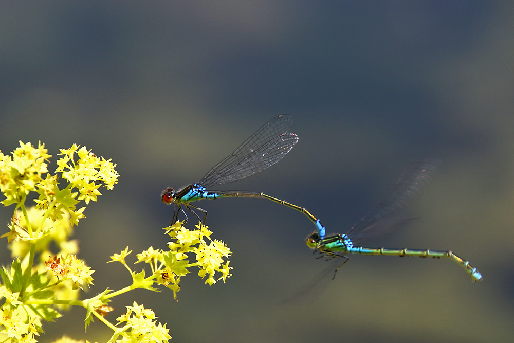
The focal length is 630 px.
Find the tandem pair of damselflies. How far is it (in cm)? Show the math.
Location: (330, 245)
Edge pixels: (166, 188), (479, 273)
Apparent span = √((479 − 166)² + (273 − 188)²) = 324 px
Real span ≈ 6.7 cm
Distance = focal length × real span / apparent span = 630 × 6.7 / 324 = 13.0 cm
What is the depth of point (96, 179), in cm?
10.1
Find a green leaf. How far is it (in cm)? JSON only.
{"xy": [94, 305], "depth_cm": 10.0}
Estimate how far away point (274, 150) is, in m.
0.147
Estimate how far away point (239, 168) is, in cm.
14.2
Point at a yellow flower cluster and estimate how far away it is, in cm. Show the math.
Location: (200, 250)
Edge pixels: (170, 227), (231, 274)
Apparent span = √((231 − 170)² + (274 − 227)²) = 77 px
Real span ≈ 1.3 cm
Distance = focal length × real span / apparent span = 630 × 1.3 / 77 = 10.6 cm
